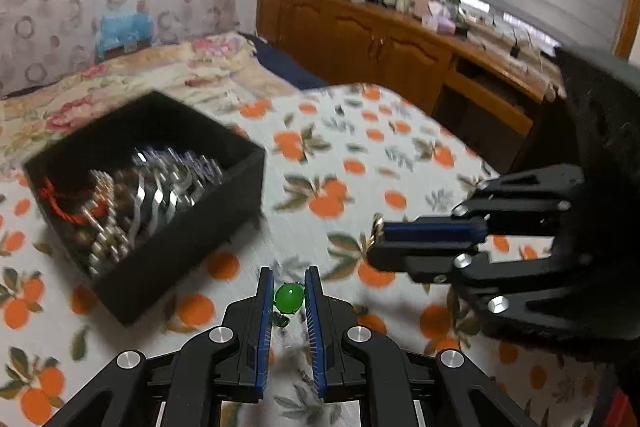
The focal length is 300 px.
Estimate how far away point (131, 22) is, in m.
1.445
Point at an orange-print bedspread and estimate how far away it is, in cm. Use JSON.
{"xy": [345, 162], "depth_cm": 27.2}
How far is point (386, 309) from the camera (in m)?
0.177
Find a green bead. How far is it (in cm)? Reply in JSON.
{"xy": [288, 298], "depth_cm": 11.1}
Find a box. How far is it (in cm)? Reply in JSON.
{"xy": [155, 120], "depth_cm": 23.0}
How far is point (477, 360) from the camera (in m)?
0.153
